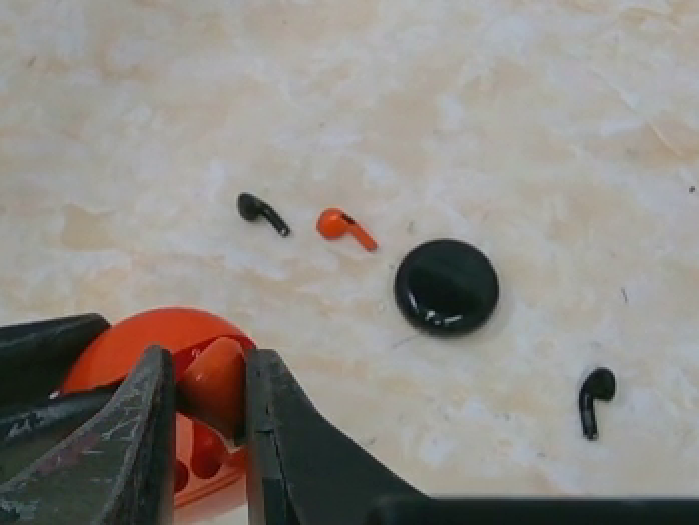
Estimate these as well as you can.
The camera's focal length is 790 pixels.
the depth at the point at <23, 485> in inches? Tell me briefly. I'd say 3.1 inches.
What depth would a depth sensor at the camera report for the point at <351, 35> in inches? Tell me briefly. Somewhere near 18.7 inches.
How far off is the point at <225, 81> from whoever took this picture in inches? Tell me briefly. The depth is 18.2 inches.
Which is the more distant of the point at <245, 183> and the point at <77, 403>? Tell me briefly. The more distant is the point at <245, 183>.
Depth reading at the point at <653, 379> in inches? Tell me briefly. Estimated at 14.9 inches.
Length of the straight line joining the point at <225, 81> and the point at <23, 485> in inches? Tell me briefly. About 16.1 inches, straight-line.
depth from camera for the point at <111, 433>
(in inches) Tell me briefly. It's 3.8 inches away.
